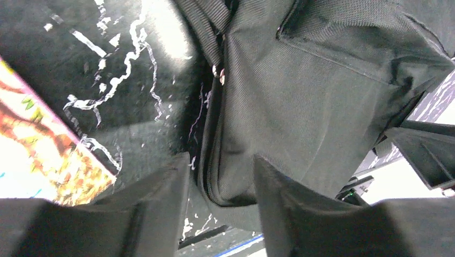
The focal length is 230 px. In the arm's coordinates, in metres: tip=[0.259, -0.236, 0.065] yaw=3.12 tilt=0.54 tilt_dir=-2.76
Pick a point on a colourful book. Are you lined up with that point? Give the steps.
Colourful book: pixel (51, 169)
Spot straight below the gripper: (189, 119)
Error right in the picture ≈ -0.094 m
Error up in the picture ≈ 0.003 m
Picture right, in the arm's axes = (cos(yaw), sin(yaw)) = (cos(3.12), sin(3.12)) = (-1.000, 0.022)
Picture up, in the arm's axes = (-sin(yaw), cos(yaw)) = (-0.022, -1.000)
Move = error right × picture right + error up × picture up = -0.094 × (-1.000, 0.022) + 0.003 × (-0.022, -1.000) = (0.094, -0.005) m
Target = tip + move = (0.259, -0.236) + (0.094, -0.005) = (0.353, -0.241) m
Length of the move = √(0.094² + (-0.005)²) = 0.094 m
Lined up (within 0.02 m)? 0.094 ≥ 0.02, so no
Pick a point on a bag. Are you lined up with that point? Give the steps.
Bag: pixel (334, 63)
Spot straight below the gripper: (189, 119)
Error right in the picture ≈ 0.126 m
Error up in the picture ≈ 0.029 m
Picture right, in the arm's axes = (cos(yaw), sin(yaw)) = (cos(3.12), sin(3.12)) = (-1.000, 0.022)
Picture up, in the arm's axes = (-sin(yaw), cos(yaw)) = (-0.022, -1.000)
Move = error right × picture right + error up × picture up = 0.126 × (-1.000, 0.022) + 0.029 × (-0.022, -1.000) = (-0.127, -0.026) m
Target = tip + move = (0.259, -0.236) + (-0.127, -0.026) = (0.132, -0.262) m
Length of the move = √((-0.127)² + (-0.026)²) = 0.130 m
Lined up (within 0.02 m)? 0.130 ≥ 0.02, so no
